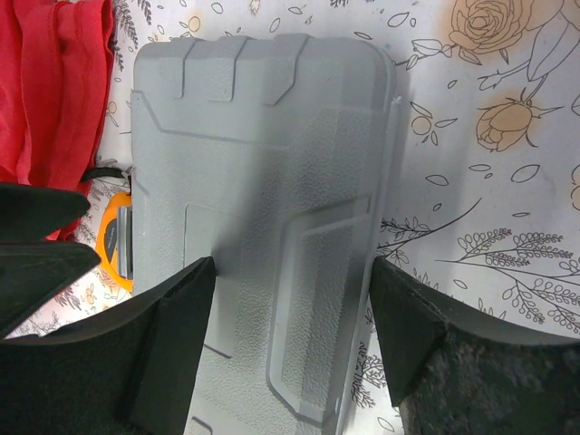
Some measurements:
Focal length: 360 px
How far from the camera would you say the spot at (322, 352) is? Reply in plain English.
Relative to the camera, the spot at (322, 352) sits at a depth of 13.2 cm.

The spot at (64, 93) is how far from the camera? Reply in plain English.
From the lens, the spot at (64, 93) is about 24.8 cm away.

What's the range from the camera to the spot at (14, 136)? Reply in plain English.
From the lens, the spot at (14, 136) is about 27.1 cm away.

Depth check: is the spot at (248, 314) in front of the spot at (404, 302) from the camera's point of view?
No

Need the closer of the spot at (198, 134) and the spot at (426, 364) to the camera. Reply in plain English.
The spot at (198, 134) and the spot at (426, 364) differ in depth, and the closer of them is the spot at (426, 364).

Measure the straight-line distance from the spot at (14, 136) to the spot at (404, 302). Reply in plain English.
The estimated distance from the spot at (404, 302) to the spot at (14, 136) is 31.3 cm.

